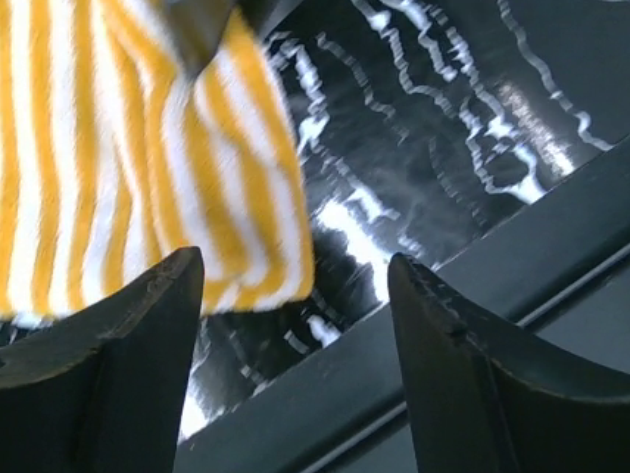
Looking through the camera, the point at (109, 460) is about 84 millimetres away.
The black rail seen at (536, 265) has a depth from the camera of 245 millimetres.
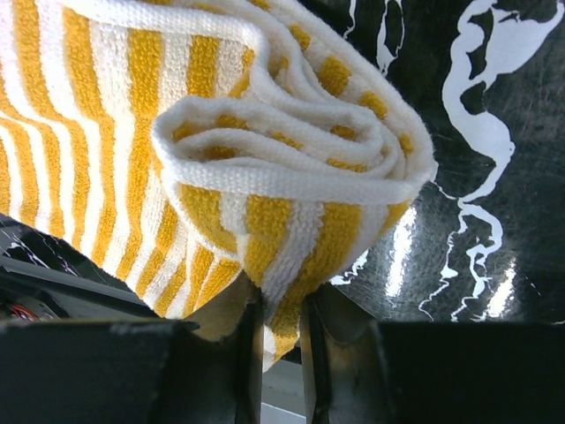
Looking through the camera, the loose roll seen at (282, 150) is about 93 millimetres away.
The point at (315, 155) has a depth from the camera of 94 millimetres.
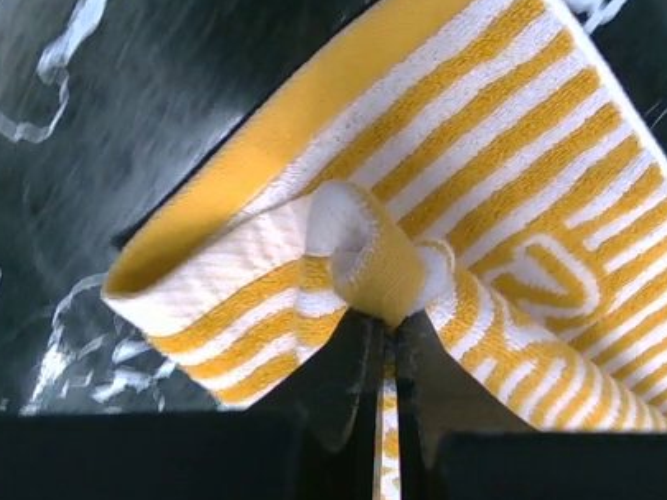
Looking through the camera, the woven emblem seen at (531, 282) is about 216 millimetres away.
The point at (399, 35) has a depth from the camera of 166 millimetres.
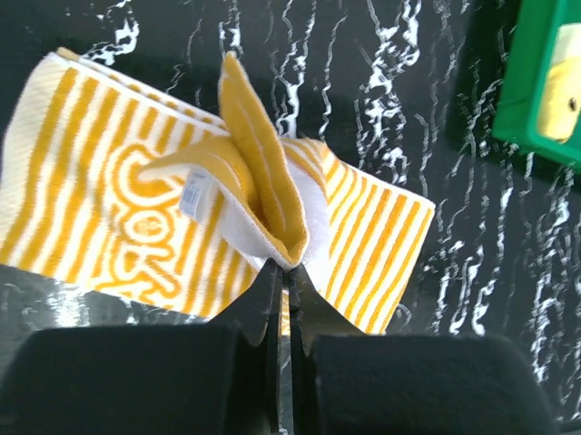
Looking through the camera, the striped towel seen at (91, 181) is about 285 millimetres away.
The point at (53, 405) has a depth from the camera of 29 millimetres.
